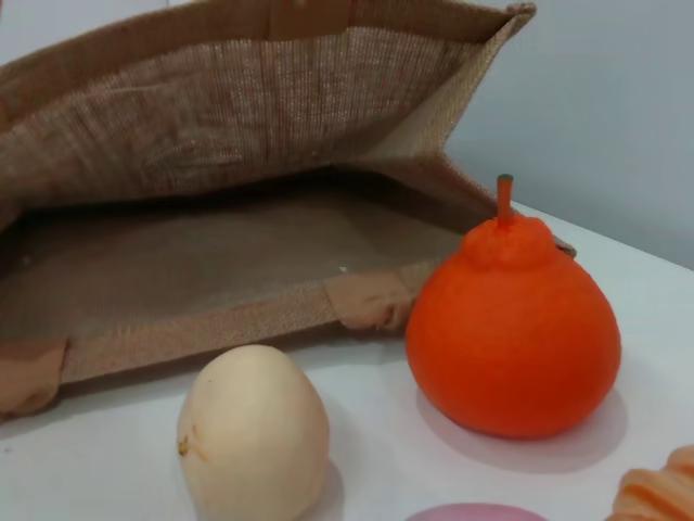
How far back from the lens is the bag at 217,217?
17.3 inches or so.

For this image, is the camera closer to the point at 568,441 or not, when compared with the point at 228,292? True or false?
True

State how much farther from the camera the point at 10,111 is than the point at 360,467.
Looks like 2.5 inches.

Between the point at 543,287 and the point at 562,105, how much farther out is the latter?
Roughly 8.1 inches farther from the camera.

